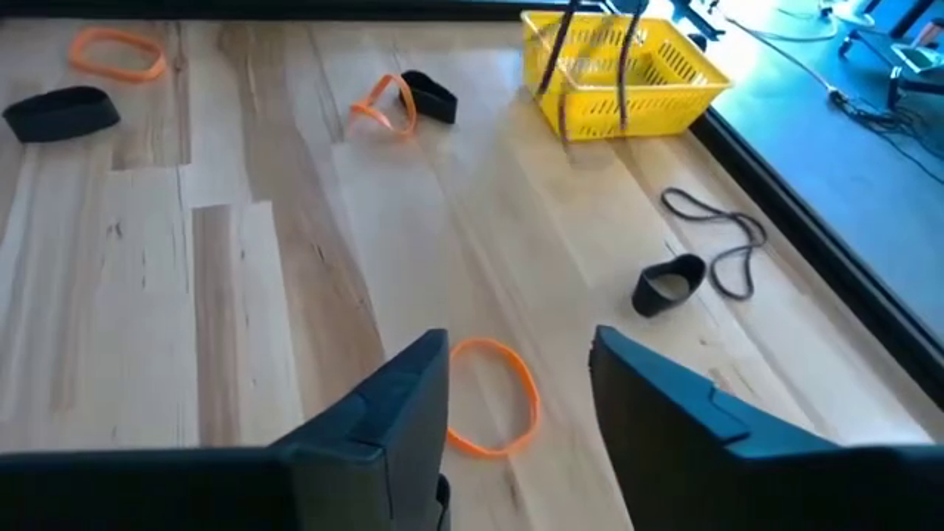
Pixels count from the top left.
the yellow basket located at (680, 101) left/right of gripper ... right
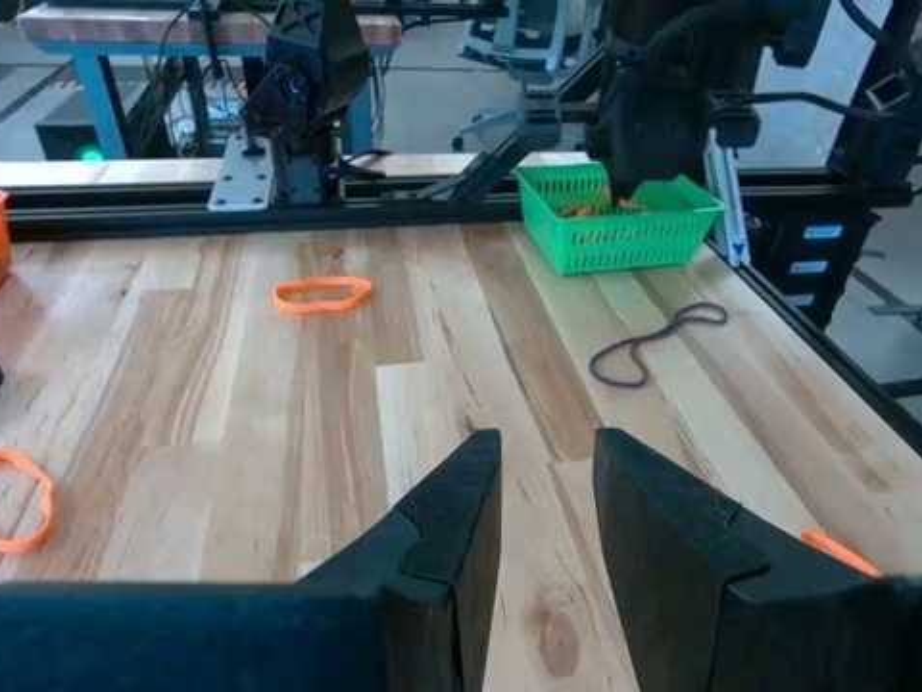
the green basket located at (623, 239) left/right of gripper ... right
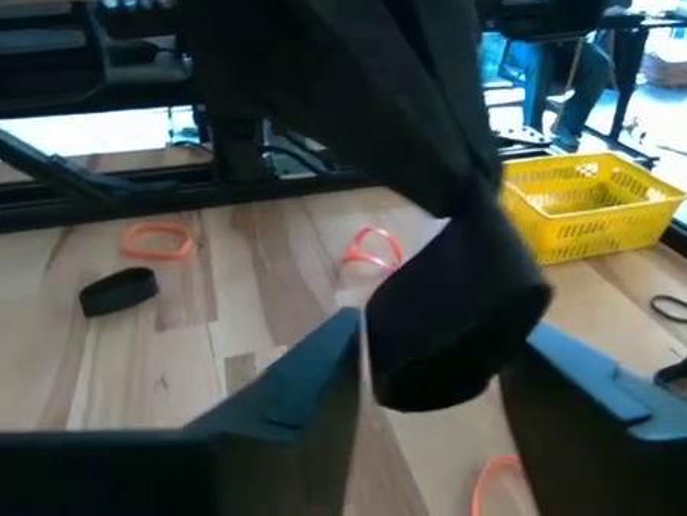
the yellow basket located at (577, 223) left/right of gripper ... right
